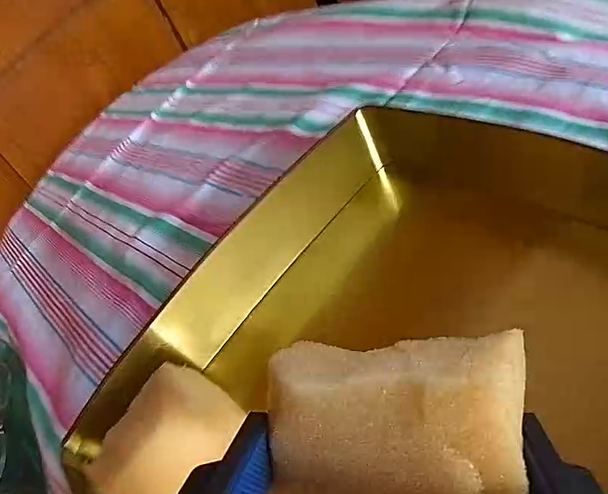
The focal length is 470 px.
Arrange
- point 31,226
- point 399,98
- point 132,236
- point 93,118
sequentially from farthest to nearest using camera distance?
point 93,118, point 31,226, point 132,236, point 399,98

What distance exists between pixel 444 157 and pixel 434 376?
0.19 meters

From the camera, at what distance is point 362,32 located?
46.1 cm

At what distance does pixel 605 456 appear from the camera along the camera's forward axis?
0.15m

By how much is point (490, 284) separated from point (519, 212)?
5.1 cm

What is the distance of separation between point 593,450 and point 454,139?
17.9 centimetres

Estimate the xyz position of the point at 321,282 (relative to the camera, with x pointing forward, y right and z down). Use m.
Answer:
(0.271, 0.010, 0.021)

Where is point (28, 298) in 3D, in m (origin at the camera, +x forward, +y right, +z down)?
(0.422, -0.287, 0.044)

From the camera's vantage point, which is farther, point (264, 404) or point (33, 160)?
point (33, 160)

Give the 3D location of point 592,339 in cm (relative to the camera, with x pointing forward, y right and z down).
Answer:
(18.0, 12.9, 4.0)

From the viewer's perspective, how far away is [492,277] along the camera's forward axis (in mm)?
224

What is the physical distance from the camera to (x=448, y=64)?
0.36 meters

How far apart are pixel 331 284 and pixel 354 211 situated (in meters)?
0.06

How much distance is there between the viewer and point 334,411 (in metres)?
0.10

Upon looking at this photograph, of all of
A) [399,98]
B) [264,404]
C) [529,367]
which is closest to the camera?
[529,367]

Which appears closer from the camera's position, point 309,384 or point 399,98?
point 309,384

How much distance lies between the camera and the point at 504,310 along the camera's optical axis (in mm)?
210

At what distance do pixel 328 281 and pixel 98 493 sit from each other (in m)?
0.17

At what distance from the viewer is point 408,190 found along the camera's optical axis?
0.29m

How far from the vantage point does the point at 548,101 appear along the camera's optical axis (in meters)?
0.29

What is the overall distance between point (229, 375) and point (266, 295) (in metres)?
0.05

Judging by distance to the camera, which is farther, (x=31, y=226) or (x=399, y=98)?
(x=31, y=226)

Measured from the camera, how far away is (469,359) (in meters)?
0.10
